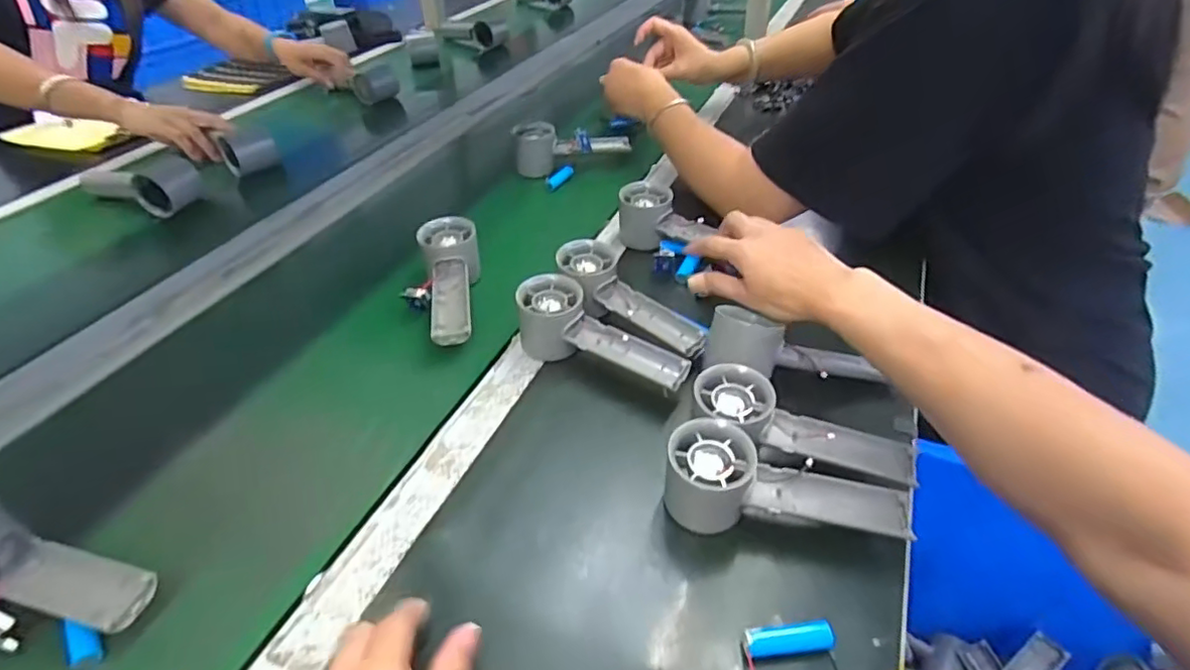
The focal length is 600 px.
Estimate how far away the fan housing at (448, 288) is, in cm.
57.7
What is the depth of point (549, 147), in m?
0.79
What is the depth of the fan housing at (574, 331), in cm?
51.6
